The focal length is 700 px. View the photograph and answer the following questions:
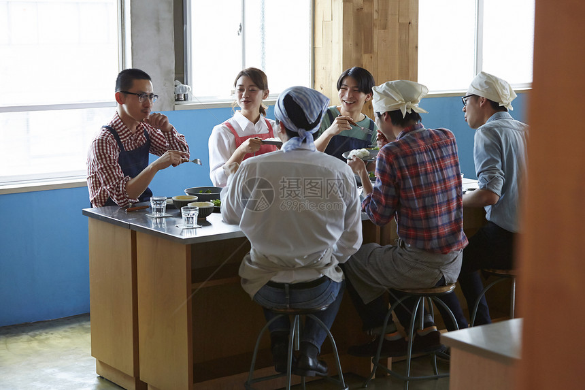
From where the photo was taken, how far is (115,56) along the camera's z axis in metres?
4.43

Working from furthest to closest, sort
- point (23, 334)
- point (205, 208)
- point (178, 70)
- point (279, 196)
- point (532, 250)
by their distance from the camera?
point (178, 70)
point (23, 334)
point (205, 208)
point (279, 196)
point (532, 250)

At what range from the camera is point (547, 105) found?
0.83m

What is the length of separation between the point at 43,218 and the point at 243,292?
1548mm

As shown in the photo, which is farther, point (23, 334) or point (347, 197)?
point (23, 334)

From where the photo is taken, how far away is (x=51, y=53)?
4199 mm

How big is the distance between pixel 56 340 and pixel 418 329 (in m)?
2.01

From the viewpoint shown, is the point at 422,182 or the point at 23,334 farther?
the point at 23,334

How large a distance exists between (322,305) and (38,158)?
239 cm

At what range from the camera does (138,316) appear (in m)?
3.05

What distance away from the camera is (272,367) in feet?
10.6

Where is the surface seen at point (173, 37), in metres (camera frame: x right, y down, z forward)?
(-0.78, -1.02, 4.55)

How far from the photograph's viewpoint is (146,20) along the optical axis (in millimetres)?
4406

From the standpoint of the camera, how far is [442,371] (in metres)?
3.38

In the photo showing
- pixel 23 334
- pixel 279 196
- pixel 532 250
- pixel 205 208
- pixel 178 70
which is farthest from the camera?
pixel 178 70

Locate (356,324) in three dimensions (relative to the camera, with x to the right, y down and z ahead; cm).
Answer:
(31, 63, 338)

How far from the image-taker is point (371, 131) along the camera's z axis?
13.2ft

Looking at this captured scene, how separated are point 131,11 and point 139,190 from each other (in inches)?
63.2

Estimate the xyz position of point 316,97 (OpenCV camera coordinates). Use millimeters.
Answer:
(92, -370, 2652)

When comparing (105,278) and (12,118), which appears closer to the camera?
(105,278)

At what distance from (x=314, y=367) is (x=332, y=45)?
10.1 ft

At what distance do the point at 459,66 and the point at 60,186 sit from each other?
3.95m

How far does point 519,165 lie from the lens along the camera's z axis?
3176mm
